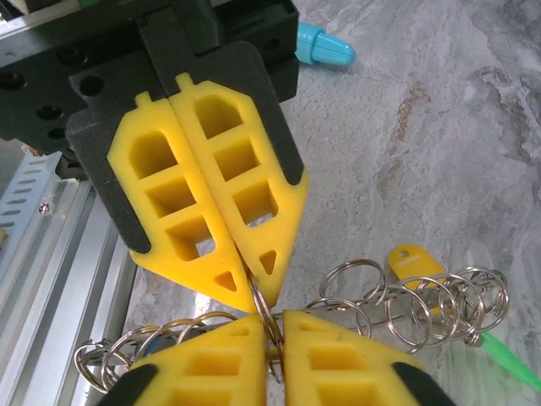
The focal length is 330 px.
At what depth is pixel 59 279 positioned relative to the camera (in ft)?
0.734

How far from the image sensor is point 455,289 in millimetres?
155

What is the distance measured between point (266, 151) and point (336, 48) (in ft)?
0.783

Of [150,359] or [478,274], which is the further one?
[478,274]

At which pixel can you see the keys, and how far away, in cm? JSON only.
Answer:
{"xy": [412, 258], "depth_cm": 17.9}

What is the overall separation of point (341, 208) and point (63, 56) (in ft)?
0.569

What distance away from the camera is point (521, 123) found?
9.26 inches

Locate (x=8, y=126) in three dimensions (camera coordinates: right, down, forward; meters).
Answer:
(-0.076, -0.022, 0.095)

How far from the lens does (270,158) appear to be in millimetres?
88

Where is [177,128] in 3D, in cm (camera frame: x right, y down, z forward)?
(-2.4, -1.9, 8.4)

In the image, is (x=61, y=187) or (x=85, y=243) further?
(x=61, y=187)

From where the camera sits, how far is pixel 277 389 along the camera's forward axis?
16.5 cm

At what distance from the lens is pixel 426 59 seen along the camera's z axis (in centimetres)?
29.2

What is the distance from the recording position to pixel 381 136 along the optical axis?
0.818 feet

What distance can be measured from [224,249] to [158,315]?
135mm

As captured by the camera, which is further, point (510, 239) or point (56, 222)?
point (56, 222)

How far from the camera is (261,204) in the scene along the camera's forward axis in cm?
9.7
